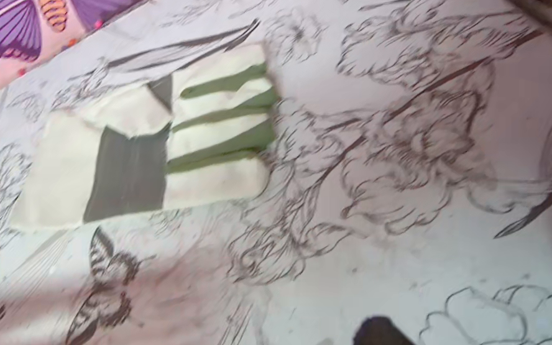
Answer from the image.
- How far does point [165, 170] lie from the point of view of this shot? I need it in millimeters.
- about 346 mm
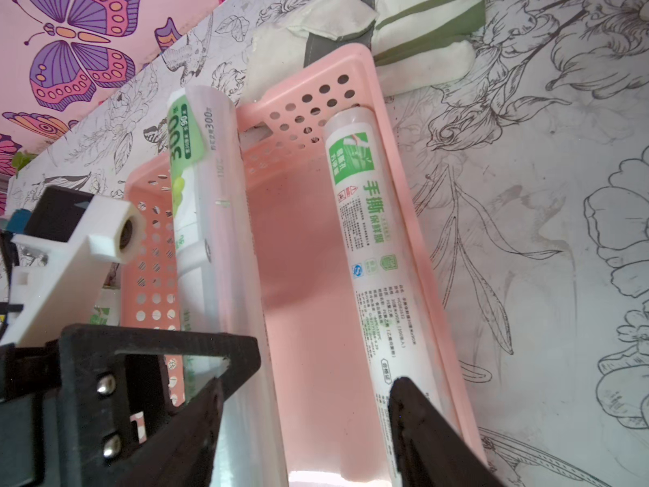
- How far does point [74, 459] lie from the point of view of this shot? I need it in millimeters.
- about 87 mm
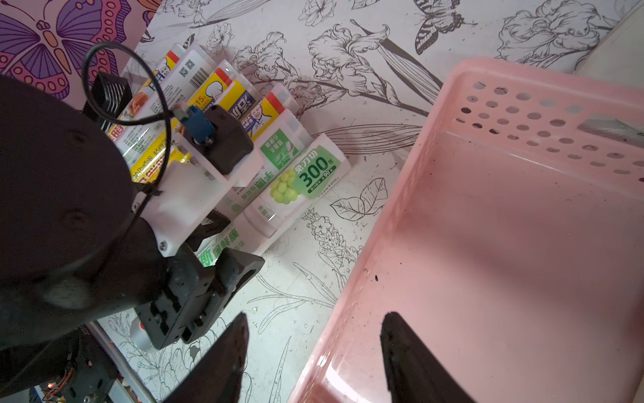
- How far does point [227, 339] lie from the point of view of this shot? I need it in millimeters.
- about 78 mm
